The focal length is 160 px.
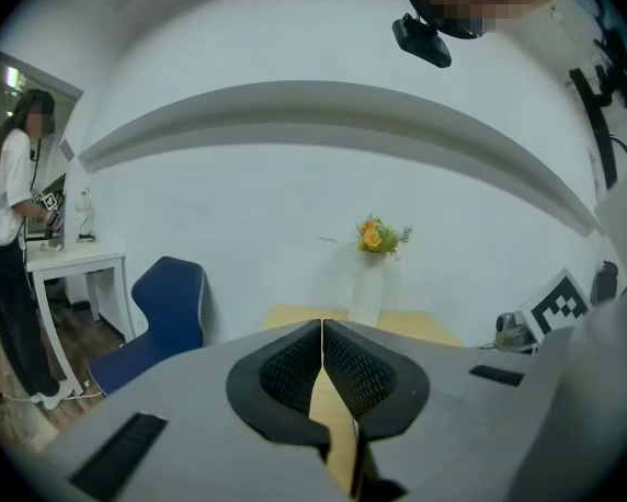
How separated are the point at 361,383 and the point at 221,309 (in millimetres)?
751

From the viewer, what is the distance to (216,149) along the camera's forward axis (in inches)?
22.74

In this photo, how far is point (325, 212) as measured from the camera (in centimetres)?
57.3

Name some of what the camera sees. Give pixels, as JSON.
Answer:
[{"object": "white desk", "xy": [78, 264]}, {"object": "person", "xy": [7, 237]}]

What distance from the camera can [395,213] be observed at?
552 mm

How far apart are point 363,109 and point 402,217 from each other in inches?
17.07

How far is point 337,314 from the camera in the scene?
56.6 centimetres

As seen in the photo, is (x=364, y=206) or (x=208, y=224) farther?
(x=208, y=224)

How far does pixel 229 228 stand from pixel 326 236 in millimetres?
378

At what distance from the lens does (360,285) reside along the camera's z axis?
18.27 inches

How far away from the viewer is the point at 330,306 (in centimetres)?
61.0

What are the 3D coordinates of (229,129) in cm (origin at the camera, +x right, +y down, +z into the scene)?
(-36.5, -51.3, 56.2)

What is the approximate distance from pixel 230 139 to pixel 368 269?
0.732m

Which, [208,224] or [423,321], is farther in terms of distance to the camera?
[208,224]

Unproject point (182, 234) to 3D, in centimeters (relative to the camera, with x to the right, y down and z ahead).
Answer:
(-59.0, -6.8, 63.4)

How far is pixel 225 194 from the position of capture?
59.7 cm

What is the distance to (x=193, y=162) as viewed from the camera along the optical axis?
59.3 cm

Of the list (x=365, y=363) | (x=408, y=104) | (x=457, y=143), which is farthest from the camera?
(x=457, y=143)
